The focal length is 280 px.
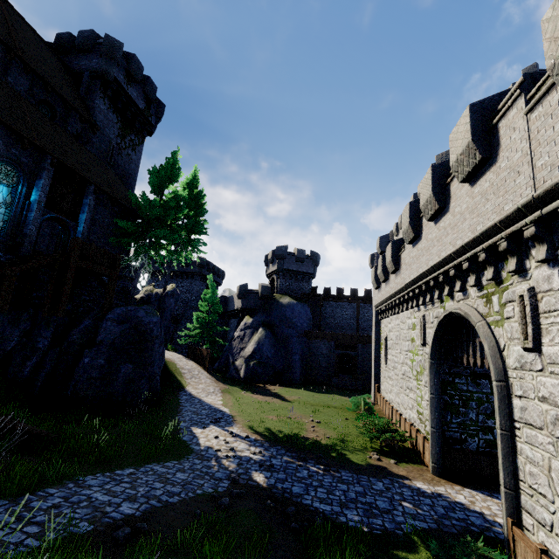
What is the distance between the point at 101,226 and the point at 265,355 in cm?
1970

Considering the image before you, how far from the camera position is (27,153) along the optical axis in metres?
14.8

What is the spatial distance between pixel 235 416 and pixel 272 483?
8.06 meters

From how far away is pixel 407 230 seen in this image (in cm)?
1416

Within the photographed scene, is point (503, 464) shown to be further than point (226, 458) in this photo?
No

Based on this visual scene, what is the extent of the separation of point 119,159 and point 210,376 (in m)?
21.6

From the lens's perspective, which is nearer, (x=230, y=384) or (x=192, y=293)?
(x=230, y=384)

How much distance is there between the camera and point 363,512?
8555 millimetres

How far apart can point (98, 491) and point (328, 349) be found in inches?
1091

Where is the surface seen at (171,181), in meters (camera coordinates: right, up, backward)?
(-8.50, 7.74, -22.02)

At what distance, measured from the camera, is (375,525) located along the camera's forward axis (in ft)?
26.2

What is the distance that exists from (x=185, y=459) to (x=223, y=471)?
5.54ft

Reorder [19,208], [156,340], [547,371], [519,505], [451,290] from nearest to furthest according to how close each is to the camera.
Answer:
[547,371] < [519,505] < [451,290] < [19,208] < [156,340]

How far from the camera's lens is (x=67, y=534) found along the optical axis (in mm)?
5418

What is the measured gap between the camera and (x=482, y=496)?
10.1m

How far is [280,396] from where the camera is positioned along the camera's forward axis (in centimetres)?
2361

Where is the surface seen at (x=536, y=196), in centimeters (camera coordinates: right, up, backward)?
(553, 177, -600)

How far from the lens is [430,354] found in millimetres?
12305

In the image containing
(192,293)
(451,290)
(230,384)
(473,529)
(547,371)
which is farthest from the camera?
(192,293)

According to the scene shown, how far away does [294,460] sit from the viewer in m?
11.8

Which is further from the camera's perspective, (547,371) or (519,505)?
(519,505)

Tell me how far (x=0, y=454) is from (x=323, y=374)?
1104 inches

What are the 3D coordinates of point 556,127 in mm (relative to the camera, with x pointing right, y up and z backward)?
(5562, 3039, -5605)
